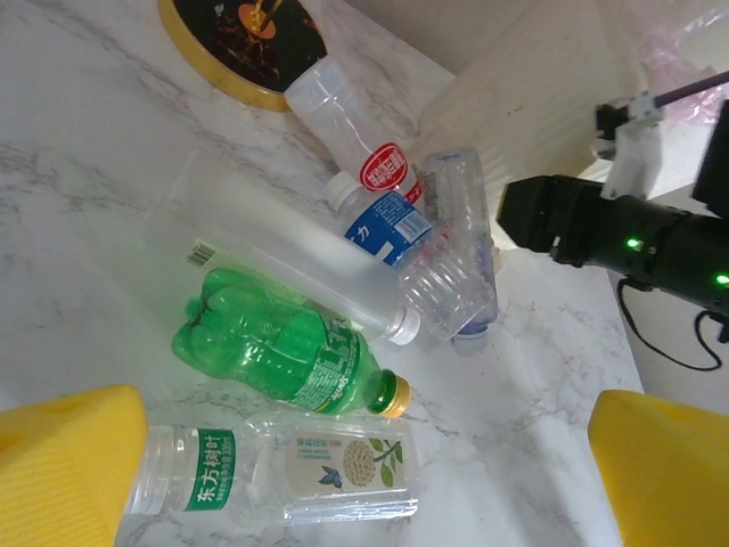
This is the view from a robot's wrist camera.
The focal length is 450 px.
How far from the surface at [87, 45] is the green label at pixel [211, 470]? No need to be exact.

Straight line: 11 inches.

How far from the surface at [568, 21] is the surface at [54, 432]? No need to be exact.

Straight line: 18 inches.

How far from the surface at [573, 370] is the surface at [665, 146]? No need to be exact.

Straight line: 12 inches.

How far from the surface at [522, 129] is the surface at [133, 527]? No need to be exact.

Straight line: 17 inches.

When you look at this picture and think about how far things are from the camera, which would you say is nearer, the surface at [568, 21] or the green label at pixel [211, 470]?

The green label at pixel [211, 470] is closer to the camera.

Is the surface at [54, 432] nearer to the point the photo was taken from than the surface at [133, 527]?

Yes.

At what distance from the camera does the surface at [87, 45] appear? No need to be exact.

It's 12 inches away.

